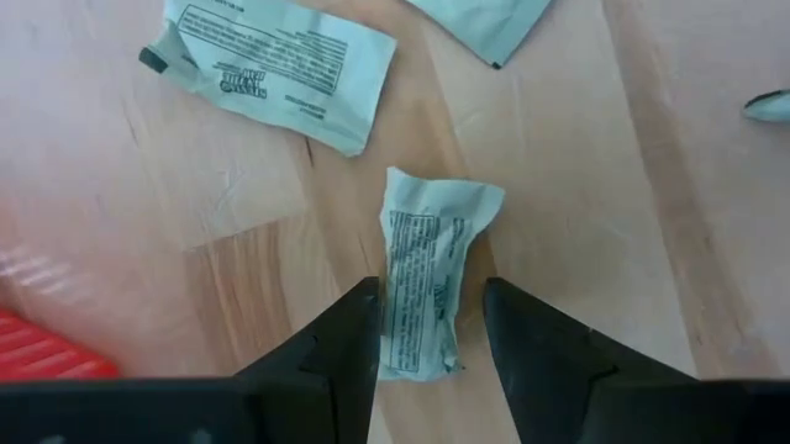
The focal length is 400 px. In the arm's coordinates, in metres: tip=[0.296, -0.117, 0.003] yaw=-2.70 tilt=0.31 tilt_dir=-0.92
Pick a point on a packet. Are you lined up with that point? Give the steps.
Packet: pixel (437, 211)
Where the gripper would land: (435, 295)
Gap right in the image ~ 0.001 m
Gap up in the image ~ 0.023 m
Image right, in the arm's axes = (cos(yaw), sin(yaw)) = (cos(-2.70), sin(-2.70)) = (-0.904, -0.427)
Image up, in the arm's axes = (-sin(yaw), cos(yaw)) = (0.427, -0.904)
Move = gap right * image right + gap up * image up = 0.001 * (-0.904, -0.427) + 0.023 * (0.427, -0.904) = (0.009, -0.021) m
Target = tip + move = (0.296, -0.117) + (0.009, -0.021) = (0.305, -0.138) m
Length of the move = sqrt(0.009**2 + (-0.021)**2) = 0.023 m
Lined up (within 0.02 m)? 0.023 >= 0.02, so no
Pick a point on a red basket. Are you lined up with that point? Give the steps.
Red basket: pixel (40, 357)
Where the gripper would land: (435, 295)
Gap right in the image ~ -0.105 m
Gap up in the image ~ -0.016 m
Image right, in the arm's axes = (cos(yaw), sin(yaw)) = (cos(-2.70), sin(-2.70)) = (-0.904, -0.427)
Image up, in the arm's axes = (-sin(yaw), cos(yaw)) = (0.427, -0.904)
Move = gap right * image right + gap up * image up = -0.105 * (-0.904, -0.427) + (-0.016) * (0.427, -0.904) = (0.088, 0.059) m
Target = tip + move = (0.296, -0.117) + (0.088, 0.059) = (0.384, -0.058) m
Length of the move = sqrt(0.088**2 + 0.059**2) = 0.106 m
Lined up (within 0.02 m)? 0.106 >= 0.02, so no
